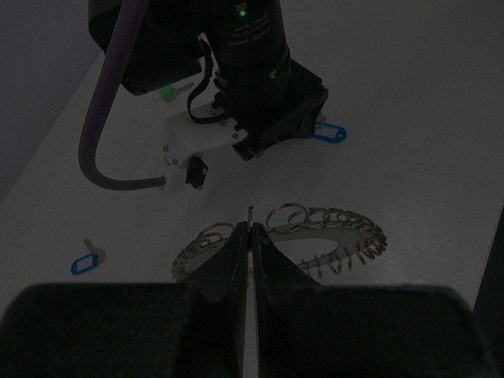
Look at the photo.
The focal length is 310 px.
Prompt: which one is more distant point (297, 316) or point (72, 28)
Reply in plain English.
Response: Between point (297, 316) and point (72, 28), the more distant from the lens is point (72, 28).

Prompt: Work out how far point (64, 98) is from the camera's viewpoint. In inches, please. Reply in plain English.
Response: Point (64, 98) sits 23.4 inches from the camera.

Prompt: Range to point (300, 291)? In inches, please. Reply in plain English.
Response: Measured from the camera, point (300, 291) is 1.3 inches away.

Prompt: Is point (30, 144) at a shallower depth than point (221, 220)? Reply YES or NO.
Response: NO

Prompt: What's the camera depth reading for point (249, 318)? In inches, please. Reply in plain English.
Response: The depth of point (249, 318) is 3.8 inches.

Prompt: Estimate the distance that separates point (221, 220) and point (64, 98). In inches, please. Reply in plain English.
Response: A string stretched from point (221, 220) to point (64, 98) would measure 17.6 inches.

